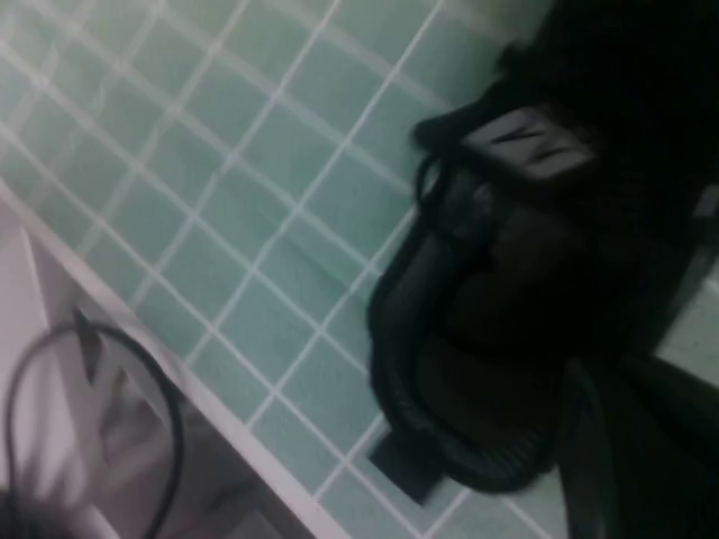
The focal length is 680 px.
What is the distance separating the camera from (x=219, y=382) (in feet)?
1.182

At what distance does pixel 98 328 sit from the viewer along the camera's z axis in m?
0.397

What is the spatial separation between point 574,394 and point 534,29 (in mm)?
234

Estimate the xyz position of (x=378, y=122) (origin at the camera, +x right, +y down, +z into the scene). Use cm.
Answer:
(1.0, -7.8, 33.0)

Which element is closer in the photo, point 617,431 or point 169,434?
point 617,431

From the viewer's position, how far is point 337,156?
1.109ft

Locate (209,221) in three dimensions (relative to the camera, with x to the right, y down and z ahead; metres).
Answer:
(-0.080, -0.034, 0.369)

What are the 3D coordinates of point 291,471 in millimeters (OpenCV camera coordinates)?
(-33, 93, 339)

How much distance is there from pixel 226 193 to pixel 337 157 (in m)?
0.067

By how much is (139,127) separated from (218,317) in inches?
4.84

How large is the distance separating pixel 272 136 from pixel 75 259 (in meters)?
0.148

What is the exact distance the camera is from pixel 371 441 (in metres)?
0.322

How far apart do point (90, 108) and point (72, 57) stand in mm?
37

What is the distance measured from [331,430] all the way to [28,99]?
0.288 meters

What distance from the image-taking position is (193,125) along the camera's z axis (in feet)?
1.237

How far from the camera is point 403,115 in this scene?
0.325 metres

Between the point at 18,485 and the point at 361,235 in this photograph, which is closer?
the point at 361,235

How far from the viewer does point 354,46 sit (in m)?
0.339

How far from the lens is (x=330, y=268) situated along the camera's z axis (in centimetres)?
33.5

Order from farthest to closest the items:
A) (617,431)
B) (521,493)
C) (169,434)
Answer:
(169,434)
(521,493)
(617,431)

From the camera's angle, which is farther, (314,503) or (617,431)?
(314,503)

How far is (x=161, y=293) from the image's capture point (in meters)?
0.380

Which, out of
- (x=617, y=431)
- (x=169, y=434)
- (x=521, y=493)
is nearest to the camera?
(x=617, y=431)
